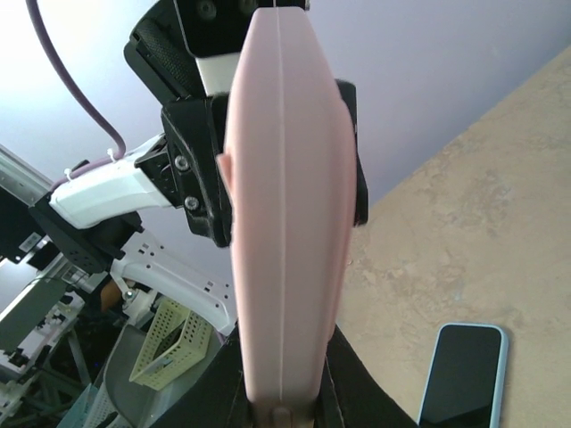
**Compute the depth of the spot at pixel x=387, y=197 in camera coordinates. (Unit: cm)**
72.9 cm.

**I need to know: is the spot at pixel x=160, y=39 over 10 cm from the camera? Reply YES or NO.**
YES.

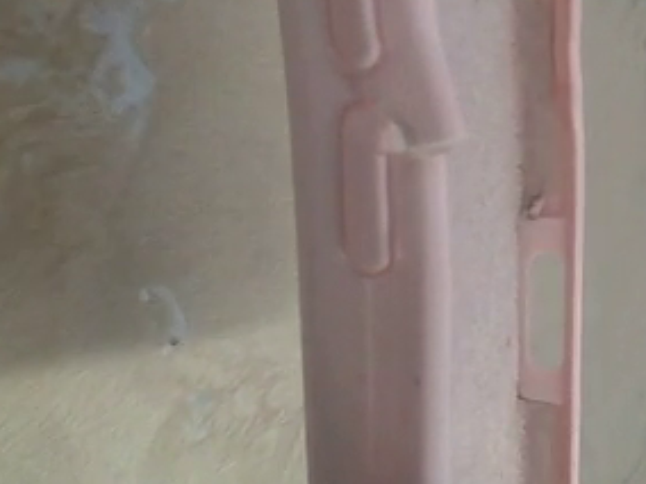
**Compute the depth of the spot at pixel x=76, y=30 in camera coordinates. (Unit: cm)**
14.0 cm.

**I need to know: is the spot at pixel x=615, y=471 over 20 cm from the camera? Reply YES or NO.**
YES.

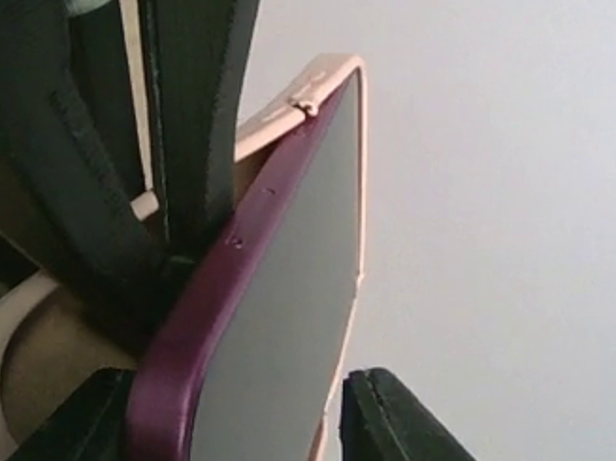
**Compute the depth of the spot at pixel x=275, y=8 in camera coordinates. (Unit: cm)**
56.1 cm.

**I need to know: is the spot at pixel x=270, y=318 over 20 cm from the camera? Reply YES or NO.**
NO.

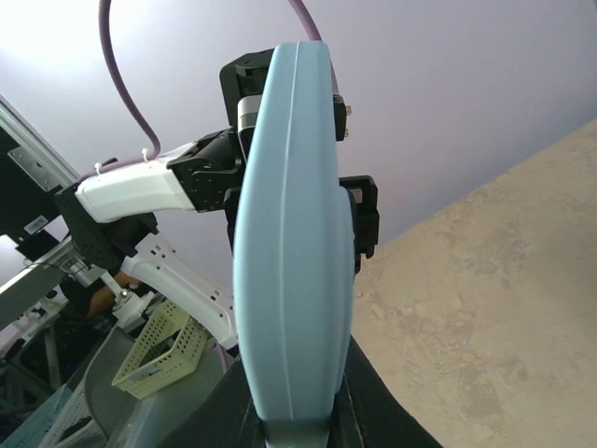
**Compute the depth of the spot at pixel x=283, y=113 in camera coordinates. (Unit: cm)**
6.9 cm.

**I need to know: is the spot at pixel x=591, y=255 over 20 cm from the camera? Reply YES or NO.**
YES.

